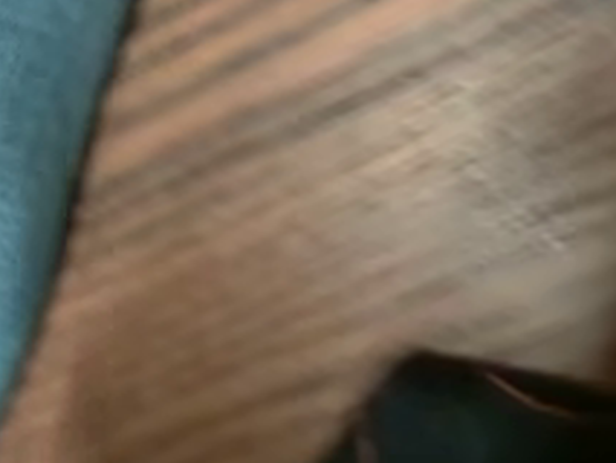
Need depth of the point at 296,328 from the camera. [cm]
11.9
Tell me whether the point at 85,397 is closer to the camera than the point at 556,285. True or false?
False
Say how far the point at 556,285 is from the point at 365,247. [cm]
2.3
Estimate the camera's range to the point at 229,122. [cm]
11.9
